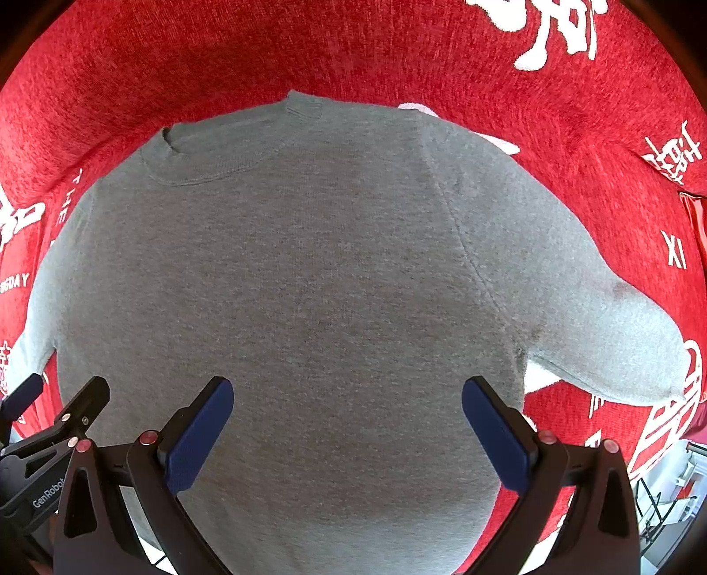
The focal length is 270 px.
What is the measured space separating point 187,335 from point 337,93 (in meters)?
0.227

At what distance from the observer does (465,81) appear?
0.553ft

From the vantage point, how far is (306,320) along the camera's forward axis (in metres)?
0.149

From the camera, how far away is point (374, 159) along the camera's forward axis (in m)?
0.174

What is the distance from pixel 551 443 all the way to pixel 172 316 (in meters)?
0.206

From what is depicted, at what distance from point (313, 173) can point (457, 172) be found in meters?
0.104

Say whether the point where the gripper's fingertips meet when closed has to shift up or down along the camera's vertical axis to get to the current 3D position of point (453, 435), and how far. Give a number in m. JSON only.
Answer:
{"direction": "down", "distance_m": 0.046}

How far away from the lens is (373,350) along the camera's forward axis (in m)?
0.153

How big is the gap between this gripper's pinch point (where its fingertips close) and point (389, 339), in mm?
37

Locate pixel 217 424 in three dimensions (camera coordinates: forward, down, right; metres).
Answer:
(0.090, 0.047, -0.051)

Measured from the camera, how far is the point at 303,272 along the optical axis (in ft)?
0.507

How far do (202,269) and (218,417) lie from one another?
0.105m

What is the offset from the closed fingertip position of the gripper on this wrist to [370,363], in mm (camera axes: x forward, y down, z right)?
(22, -2, 11)

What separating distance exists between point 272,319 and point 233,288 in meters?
0.032

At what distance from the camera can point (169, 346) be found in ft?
0.497

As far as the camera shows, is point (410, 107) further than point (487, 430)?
Yes

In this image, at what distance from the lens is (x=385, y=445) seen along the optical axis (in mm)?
145

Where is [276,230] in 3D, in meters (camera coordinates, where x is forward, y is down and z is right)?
(0.161, -0.045, -0.044)

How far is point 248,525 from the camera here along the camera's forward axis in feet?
0.442

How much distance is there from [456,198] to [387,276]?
0.077 metres

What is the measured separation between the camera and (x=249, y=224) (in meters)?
0.163

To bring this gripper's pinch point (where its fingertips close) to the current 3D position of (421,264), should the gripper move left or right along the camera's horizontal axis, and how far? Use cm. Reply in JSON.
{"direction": "right", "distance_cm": 4.4}

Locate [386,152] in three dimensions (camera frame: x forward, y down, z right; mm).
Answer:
(174, -108, 28)

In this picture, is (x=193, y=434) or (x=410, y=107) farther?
(x=410, y=107)
